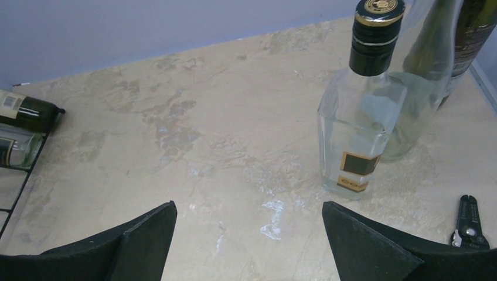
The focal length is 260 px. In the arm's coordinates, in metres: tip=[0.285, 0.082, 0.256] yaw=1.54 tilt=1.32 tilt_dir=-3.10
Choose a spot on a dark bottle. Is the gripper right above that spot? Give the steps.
Dark bottle: pixel (476, 32)
Where the gripper would land: (294, 264)
Gap right in the image ≈ 0.241 m
Gap up in the image ≈ 0.208 m
Image right, in the arm's axes = (cos(yaw), sin(yaw)) = (cos(1.54), sin(1.54)) = (0.031, 1.000)
Image up, in the arm's axes = (-sin(yaw), cos(yaw)) = (-1.000, 0.031)
Move = gap right * image right + gap up * image up = 0.241 * (0.031, 1.000) + 0.208 * (-1.000, 0.031) = (-0.201, 0.247) m
New position = tip + move = (0.285, 0.082) + (-0.201, 0.247) = (0.084, 0.329) m
Length of the move = sqrt((-0.201)^2 + 0.247^2) = 0.318 m
Lined up (within 0.02 m)? 0.318 >= 0.02, so no
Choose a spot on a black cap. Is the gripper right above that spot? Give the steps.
Black cap: pixel (373, 44)
Where the gripper would land: (294, 264)
Gap right in the image ≈ 0.089 m
Gap up in the image ≈ 0.094 m
Image right, in the arm's axes = (cos(yaw), sin(yaw)) = (cos(1.54), sin(1.54)) = (0.031, 1.000)
Image up, in the arm's axes = (-sin(yaw), cos(yaw)) = (-1.000, 0.031)
Move = gap right * image right + gap up * image up = 0.089 * (0.031, 1.000) + 0.094 * (-1.000, 0.031) = (-0.091, 0.092) m
New position = tip + move = (0.285, 0.082) + (-0.091, 0.092) = (0.194, 0.174) m
Length of the move = sqrt((-0.091)^2 + 0.092^2) = 0.129 m
Lined up (within 0.02 m)? 0.129 >= 0.02, so no
